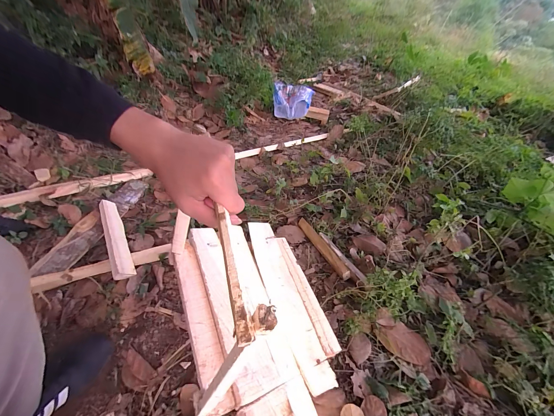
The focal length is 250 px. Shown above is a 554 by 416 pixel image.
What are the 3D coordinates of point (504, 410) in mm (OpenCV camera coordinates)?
(476, 423, 531)

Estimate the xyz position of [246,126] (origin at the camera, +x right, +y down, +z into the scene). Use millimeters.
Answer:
(-186, -503, 1558)

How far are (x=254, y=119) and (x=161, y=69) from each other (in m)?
0.59

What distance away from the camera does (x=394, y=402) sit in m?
0.52

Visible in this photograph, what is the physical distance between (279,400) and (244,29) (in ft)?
8.78

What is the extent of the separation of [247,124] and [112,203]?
3.025 ft

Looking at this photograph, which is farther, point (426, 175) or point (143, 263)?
point (426, 175)

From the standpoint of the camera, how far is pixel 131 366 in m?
0.55

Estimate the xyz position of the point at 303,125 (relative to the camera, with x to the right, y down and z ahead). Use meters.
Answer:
(0.169, -0.522, 1.605)

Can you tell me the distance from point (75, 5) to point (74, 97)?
1916mm

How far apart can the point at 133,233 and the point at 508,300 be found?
1164 millimetres

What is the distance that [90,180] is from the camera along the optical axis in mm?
940

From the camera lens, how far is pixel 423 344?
61.8cm

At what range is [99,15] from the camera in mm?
1348

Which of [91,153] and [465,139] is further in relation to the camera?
[465,139]

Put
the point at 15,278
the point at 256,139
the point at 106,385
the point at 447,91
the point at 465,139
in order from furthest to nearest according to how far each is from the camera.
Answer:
the point at 447,91
the point at 465,139
the point at 256,139
the point at 106,385
the point at 15,278

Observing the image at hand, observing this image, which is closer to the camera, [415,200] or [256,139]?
[415,200]

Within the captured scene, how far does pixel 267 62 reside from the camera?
2.39m

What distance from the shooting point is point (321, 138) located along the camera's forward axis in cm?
146.8

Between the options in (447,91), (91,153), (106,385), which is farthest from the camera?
(447,91)

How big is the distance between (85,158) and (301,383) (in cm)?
113.0

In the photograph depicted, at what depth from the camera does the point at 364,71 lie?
2438 mm

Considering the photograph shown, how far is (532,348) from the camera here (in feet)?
1.99
